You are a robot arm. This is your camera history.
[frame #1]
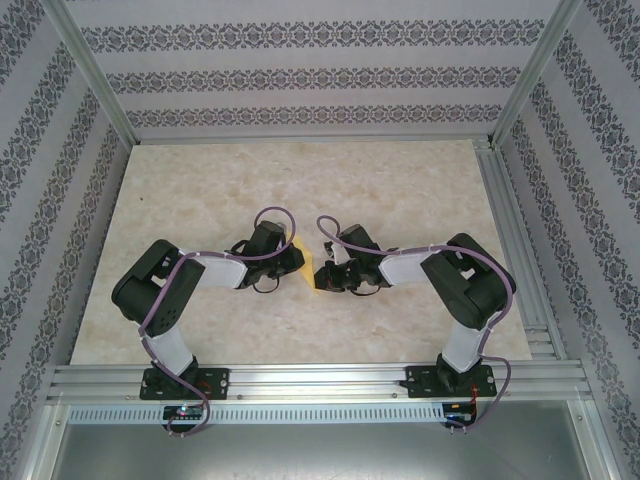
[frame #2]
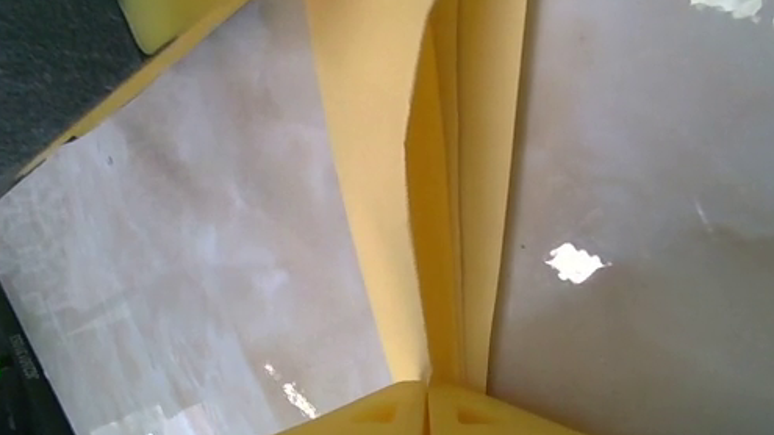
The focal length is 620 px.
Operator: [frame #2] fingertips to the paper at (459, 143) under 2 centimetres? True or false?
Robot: False
